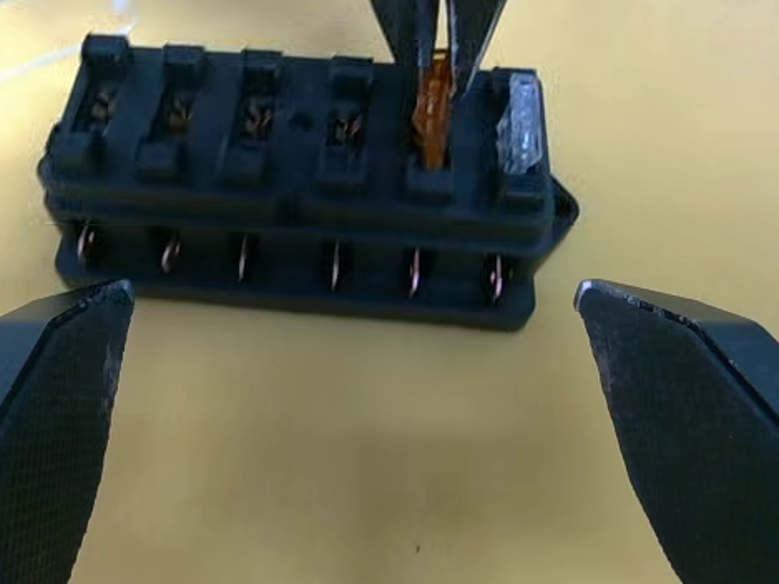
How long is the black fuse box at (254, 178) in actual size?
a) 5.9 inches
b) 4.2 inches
b)
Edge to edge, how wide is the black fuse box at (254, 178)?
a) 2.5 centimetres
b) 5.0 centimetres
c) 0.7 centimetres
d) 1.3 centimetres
b)
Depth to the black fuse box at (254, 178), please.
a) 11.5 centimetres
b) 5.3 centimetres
a)
